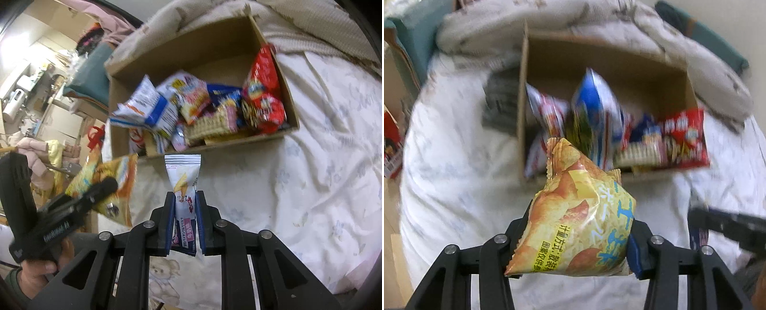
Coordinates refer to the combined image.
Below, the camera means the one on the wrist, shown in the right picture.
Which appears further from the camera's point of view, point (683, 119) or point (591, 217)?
point (683, 119)

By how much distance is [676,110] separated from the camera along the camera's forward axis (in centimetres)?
28.9

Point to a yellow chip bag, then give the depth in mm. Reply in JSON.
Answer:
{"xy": [577, 220], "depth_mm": 72}

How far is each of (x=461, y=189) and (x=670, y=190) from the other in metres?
0.34

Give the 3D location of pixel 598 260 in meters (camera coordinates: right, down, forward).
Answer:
(0.010, 0.048, 0.070)

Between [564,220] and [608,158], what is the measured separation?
0.14m

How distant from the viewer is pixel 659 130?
270mm

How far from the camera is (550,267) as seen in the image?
62 millimetres

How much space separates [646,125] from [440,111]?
38.9cm

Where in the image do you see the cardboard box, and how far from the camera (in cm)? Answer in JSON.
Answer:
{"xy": [521, 105], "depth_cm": 17.0}

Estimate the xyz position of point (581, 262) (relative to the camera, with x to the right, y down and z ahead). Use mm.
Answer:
(3, 46, 66)

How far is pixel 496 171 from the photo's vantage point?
9.59 inches

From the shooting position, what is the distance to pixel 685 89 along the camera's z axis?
26.0cm

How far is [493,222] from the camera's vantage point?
0.21 meters

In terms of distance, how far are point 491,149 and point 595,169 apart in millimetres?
219

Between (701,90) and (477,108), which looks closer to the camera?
(477,108)

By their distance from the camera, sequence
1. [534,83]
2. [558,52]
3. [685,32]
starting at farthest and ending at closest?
[685,32]
[534,83]
[558,52]

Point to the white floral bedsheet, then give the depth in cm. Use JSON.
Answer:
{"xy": [456, 183], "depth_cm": 21.9}

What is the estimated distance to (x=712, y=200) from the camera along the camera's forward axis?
0.27 meters

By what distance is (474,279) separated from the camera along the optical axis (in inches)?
6.31
